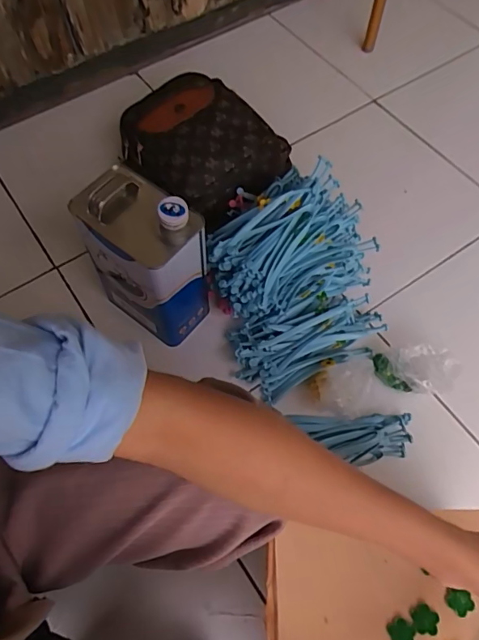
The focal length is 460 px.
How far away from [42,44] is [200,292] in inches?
24.22

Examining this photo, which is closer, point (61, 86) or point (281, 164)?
point (281, 164)

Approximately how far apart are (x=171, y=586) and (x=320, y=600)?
291 millimetres

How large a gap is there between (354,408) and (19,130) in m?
0.868

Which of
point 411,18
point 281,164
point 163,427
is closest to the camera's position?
point 163,427

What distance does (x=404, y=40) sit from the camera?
108.4 cm

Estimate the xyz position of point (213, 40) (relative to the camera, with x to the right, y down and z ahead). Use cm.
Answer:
(-6.1, -63.6, 106.1)

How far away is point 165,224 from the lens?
0.567 metres

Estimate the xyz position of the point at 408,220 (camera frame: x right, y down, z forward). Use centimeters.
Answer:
(32.0, -18.8, 89.5)

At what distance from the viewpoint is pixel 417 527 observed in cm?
29.8

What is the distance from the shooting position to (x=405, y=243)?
863 mm

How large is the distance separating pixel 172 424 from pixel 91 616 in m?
0.487

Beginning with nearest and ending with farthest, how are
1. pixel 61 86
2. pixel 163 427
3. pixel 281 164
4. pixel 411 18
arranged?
pixel 163 427 → pixel 281 164 → pixel 61 86 → pixel 411 18

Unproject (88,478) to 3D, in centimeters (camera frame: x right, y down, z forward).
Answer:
(-12.2, 12.8, 36.5)

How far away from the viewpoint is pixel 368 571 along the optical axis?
16.45 inches

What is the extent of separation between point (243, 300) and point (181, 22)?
28.20 inches

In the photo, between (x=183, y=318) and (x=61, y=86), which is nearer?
(x=183, y=318)

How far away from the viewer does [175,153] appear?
76.9 cm

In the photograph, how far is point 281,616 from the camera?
1.305 feet

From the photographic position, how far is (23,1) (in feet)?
2.725

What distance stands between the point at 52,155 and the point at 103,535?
2.870ft

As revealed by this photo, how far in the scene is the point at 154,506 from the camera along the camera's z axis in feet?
1.119

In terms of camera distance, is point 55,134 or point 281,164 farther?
point 55,134
